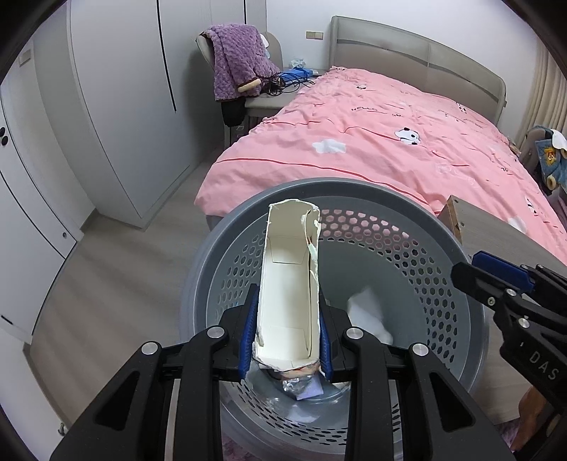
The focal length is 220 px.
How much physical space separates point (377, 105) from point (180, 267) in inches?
44.09

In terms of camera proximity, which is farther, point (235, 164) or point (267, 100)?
point (267, 100)

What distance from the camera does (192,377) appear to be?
0.053 m

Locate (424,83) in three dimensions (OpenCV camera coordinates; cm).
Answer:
(127.9, -145.4, 128.6)

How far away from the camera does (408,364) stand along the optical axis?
0.200 ft

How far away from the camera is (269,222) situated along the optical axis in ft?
0.365

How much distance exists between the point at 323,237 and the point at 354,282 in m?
0.087

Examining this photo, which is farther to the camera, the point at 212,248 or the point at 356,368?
the point at 212,248

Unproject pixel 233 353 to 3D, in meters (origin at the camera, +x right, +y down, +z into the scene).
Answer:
(-0.019, 0.041, 0.071)

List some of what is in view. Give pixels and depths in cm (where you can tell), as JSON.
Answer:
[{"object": "torn white carton", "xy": [289, 284], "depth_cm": 9.8}, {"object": "grey perforated basket", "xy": [408, 227], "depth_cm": 21.6}, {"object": "blurred white tissue", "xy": [369, 312], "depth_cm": 27.9}, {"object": "crumpled foil scrap", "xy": [296, 385]}]

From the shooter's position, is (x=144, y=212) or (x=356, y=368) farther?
(x=144, y=212)

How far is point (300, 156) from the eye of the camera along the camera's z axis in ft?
1.450

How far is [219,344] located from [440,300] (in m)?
0.230

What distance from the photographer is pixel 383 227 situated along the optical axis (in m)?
0.237

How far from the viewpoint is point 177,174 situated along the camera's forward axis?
1.180 metres

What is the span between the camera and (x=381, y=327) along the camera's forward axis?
266mm

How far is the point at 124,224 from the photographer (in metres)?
1.063

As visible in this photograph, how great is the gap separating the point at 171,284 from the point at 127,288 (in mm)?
262
